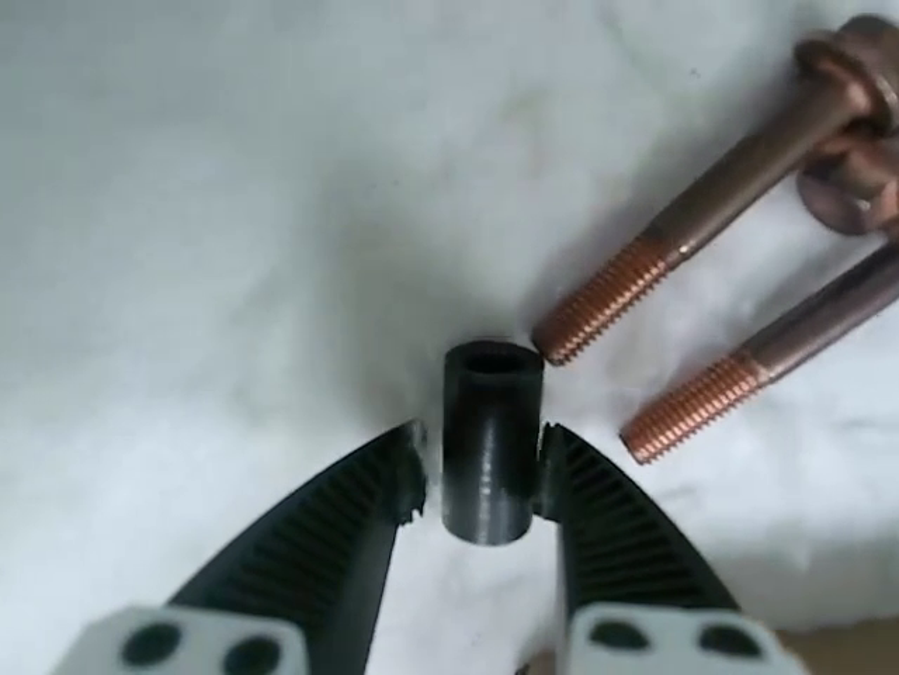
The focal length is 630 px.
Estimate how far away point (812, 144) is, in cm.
10.9
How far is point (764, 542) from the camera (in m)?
0.15
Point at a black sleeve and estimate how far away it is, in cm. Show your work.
Position in the image: (492, 423)
Opposite edges: (484, 544), (495, 341)
Apparent span = √((495 − 484)² + (544 − 341)²) = 203 px
Actual span ≈ 3.8 cm
Distance from the camera = focal length × actual span ÷ apparent span = 630 × 3.8 ÷ 203 = 11.8 cm
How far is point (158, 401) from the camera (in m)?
0.11
